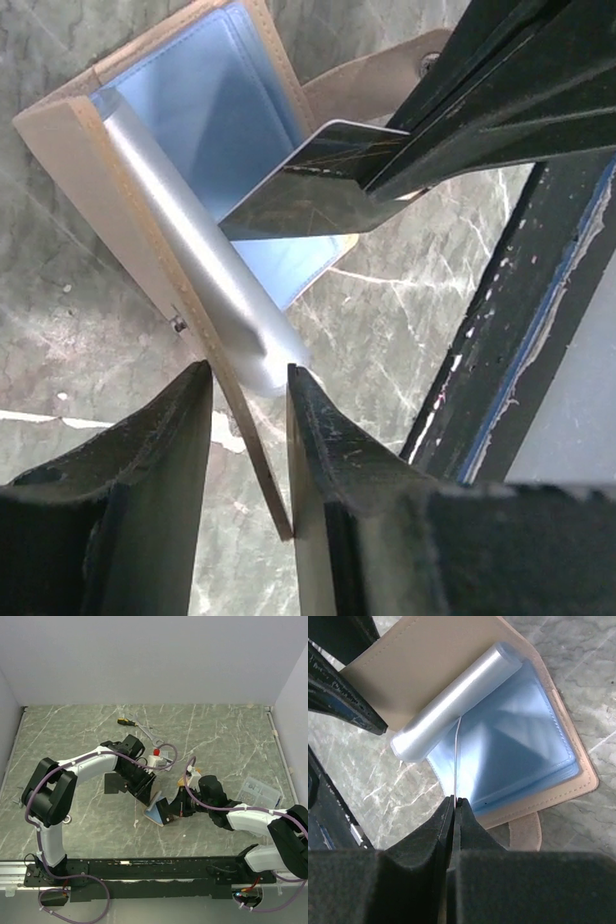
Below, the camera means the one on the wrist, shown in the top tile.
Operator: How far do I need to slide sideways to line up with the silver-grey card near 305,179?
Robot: Should be 1.5 centimeters to the right.
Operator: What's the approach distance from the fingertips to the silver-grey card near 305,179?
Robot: 3.8 centimeters more.
